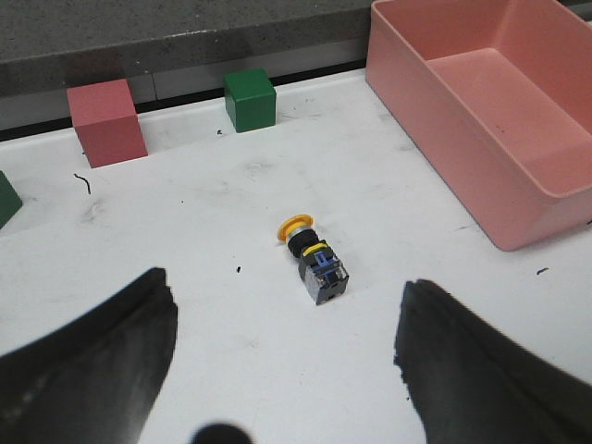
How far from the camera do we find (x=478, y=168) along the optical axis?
434 millimetres

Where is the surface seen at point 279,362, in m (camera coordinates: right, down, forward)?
(-0.013, 0.128, 0.363)

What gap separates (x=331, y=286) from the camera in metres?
0.378

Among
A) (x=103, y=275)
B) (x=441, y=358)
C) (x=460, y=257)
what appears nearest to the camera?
(x=441, y=358)

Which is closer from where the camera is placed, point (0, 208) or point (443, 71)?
point (0, 208)

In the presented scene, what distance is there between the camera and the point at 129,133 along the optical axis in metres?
0.461

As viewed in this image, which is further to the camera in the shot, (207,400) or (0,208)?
(0,208)

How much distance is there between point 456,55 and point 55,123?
1.735 ft

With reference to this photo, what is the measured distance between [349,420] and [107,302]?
0.295 m

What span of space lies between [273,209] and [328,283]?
0.116m

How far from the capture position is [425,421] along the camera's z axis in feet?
0.318

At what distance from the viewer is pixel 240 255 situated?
42.4 cm

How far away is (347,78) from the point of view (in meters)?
0.601

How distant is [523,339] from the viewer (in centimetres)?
39.0

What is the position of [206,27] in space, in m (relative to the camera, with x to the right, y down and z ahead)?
(-0.096, -0.186, 0.488)

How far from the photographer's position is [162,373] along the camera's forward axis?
10.5cm

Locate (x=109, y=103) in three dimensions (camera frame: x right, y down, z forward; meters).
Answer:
(-0.186, -0.098, 0.453)

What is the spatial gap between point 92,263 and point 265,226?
16.0 cm

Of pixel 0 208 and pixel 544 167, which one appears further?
pixel 544 167

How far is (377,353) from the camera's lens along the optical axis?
0.373 metres

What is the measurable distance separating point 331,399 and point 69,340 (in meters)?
0.306

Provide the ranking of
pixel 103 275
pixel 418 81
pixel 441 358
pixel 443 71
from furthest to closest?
pixel 443 71 → pixel 418 81 → pixel 103 275 → pixel 441 358

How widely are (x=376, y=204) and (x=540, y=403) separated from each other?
0.411 metres
